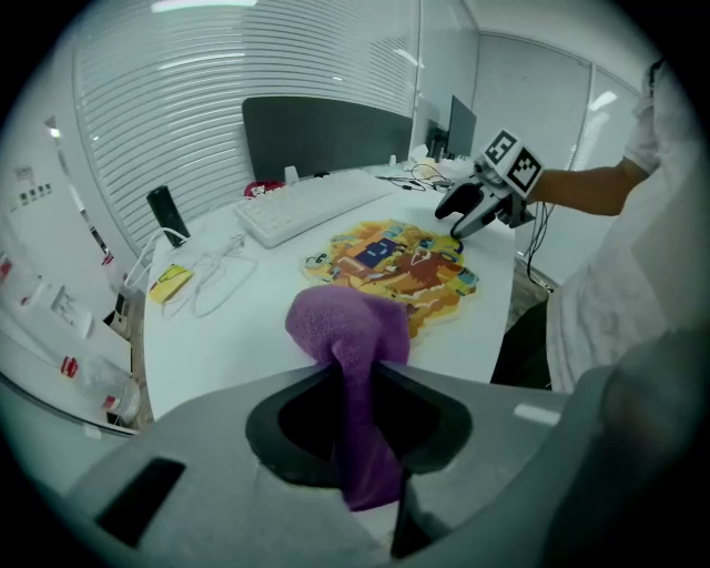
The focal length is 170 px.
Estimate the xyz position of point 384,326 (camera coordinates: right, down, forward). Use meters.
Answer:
(0.022, 0.034, 0.124)

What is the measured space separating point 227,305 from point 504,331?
0.996 ft

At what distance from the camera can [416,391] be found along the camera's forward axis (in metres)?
0.062

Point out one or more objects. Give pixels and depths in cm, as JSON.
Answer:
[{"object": "cloth", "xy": [354, 334], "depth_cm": 10.1}]

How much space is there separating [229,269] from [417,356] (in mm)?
243

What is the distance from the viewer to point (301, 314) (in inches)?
4.49

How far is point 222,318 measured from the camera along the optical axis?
0.475 ft

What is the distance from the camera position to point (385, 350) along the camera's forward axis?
11.6cm

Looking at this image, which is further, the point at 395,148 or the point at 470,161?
the point at 395,148

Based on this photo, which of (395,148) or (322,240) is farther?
(395,148)

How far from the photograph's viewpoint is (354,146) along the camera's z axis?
52.3cm

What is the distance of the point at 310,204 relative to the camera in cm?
26.3

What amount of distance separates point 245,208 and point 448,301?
1.079 ft

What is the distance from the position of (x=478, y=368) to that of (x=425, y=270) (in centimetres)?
12.8

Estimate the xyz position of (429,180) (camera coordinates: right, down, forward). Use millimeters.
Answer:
(282, -389, 552)

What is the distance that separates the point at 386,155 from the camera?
660 mm

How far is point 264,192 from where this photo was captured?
1.076ft
